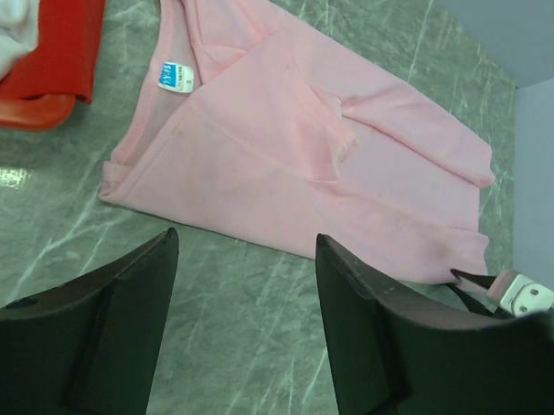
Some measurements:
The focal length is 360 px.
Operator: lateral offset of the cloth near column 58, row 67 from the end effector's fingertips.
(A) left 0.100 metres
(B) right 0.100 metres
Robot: (A) left 0.100 metres
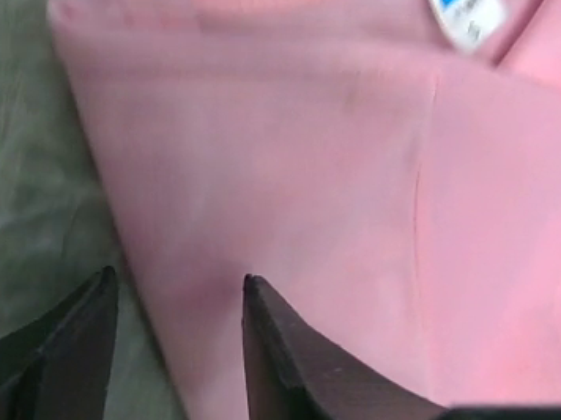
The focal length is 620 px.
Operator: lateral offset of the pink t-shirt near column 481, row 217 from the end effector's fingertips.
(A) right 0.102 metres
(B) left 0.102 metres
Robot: (A) right 0.102 metres
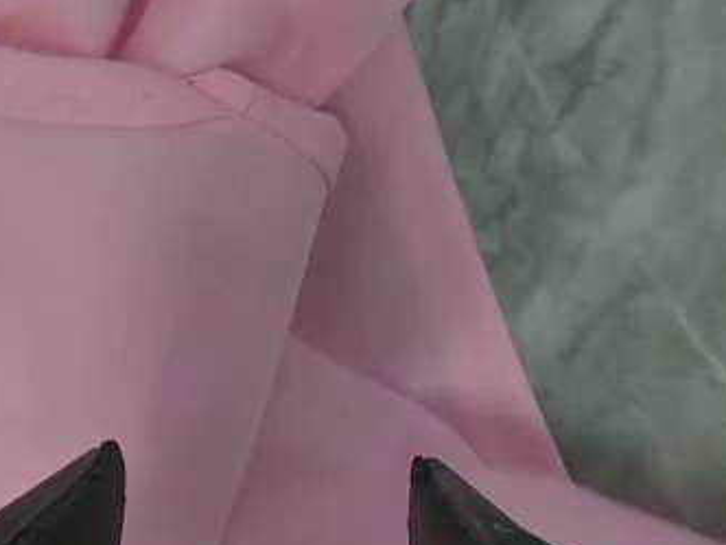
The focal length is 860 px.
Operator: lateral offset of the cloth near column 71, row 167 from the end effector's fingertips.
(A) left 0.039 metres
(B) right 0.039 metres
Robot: (A) left 0.039 metres
